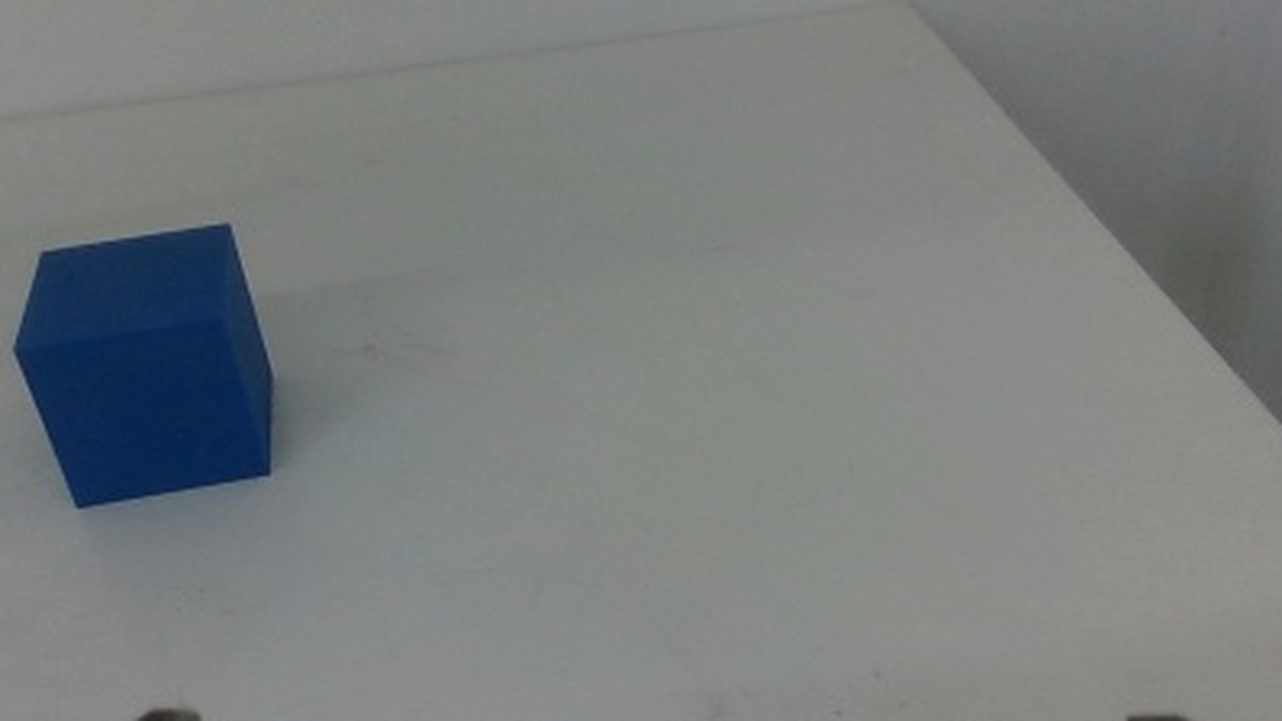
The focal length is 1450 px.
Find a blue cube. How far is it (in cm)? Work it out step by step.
Position in the image: (146, 368)
Edge pixels: (122, 238), (165, 495)
Size in the image = √((165 - 122)² + (495 - 238)²) = 261 px
True size ≈ 7.1 cm
Distance = focal length × true size / size in the image = 1450 × 7.1 / 261 = 39.4 cm
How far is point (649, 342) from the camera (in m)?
0.43
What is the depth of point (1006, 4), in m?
0.64
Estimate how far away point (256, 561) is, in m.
0.36
